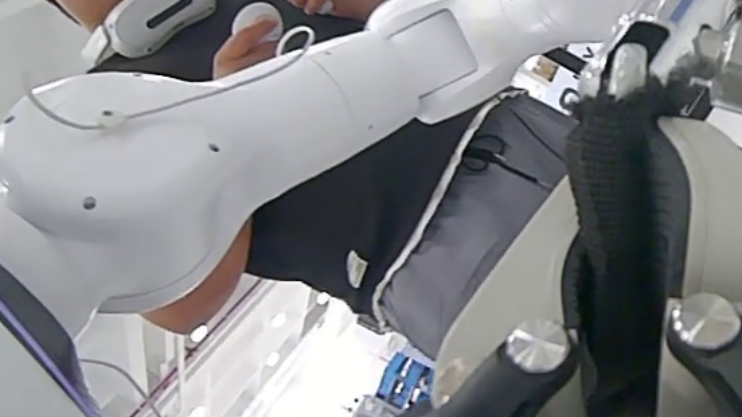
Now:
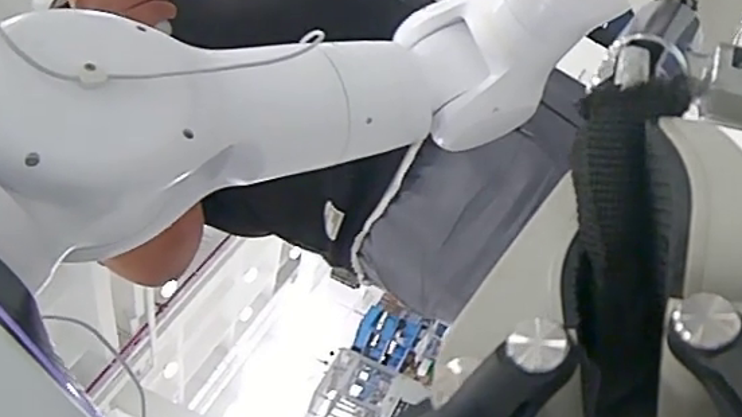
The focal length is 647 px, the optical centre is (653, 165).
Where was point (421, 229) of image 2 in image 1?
[440, 279]
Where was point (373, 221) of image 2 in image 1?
[394, 270]
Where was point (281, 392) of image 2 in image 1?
out of view
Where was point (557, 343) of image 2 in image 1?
on the gripper
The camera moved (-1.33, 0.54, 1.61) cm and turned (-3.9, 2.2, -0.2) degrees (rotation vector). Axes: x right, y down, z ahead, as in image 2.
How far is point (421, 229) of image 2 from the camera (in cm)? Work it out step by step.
Match in image 1: (440, 279)
Lens distortion: small
Without the rotation = (440, 279) rotated by (3.9, -2.2, 0.2) degrees = (414, 234)
Disparity in x = 414 - 421 = -7 px, too small to triangulate
Depth by eye: about 78.6 cm
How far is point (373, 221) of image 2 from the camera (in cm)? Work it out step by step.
Match in image 1: (394, 270)
Lens distortion: small
Without the rotation = (394, 270) rotated by (3.9, -2.2, 0.2) degrees = (367, 226)
Disparity in x = 367 - 373 = -6 px, too small to triangulate
Depth by eye: about 78.6 cm
